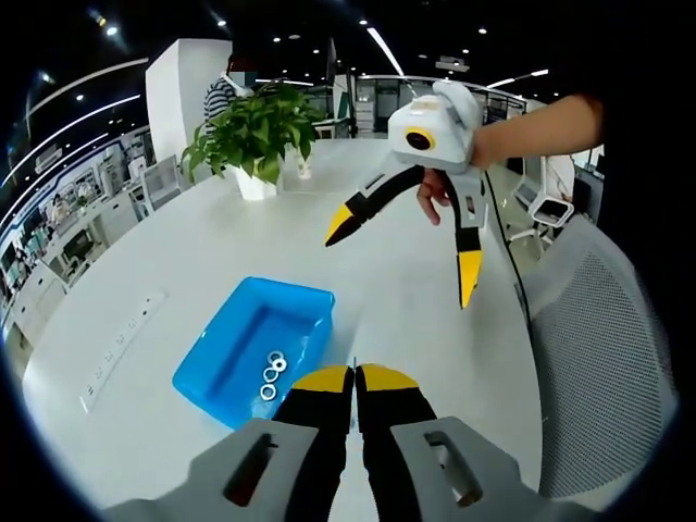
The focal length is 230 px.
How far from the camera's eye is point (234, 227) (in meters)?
0.490

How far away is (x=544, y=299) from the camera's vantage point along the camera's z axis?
0.247 metres

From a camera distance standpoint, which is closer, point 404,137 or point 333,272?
point 404,137

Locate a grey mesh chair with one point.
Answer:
[610, 359]

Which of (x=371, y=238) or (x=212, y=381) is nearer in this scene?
(x=212, y=381)

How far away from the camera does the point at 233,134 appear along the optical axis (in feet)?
1.440

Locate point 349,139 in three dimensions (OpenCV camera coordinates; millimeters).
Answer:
(-22, -898, 1524)

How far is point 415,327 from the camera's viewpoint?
0.865 feet

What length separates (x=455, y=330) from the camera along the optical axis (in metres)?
0.256

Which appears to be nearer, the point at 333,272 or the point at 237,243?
the point at 333,272

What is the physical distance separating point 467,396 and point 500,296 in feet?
0.565

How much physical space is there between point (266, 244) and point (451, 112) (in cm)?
38.2

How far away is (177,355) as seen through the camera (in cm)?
22.3

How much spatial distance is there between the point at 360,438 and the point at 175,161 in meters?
2.628

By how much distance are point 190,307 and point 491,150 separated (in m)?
0.467

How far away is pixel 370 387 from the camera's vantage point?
84 mm

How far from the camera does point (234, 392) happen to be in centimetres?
19.4

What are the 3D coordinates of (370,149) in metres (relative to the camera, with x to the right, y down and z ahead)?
(0.098, -0.621, 1.163)
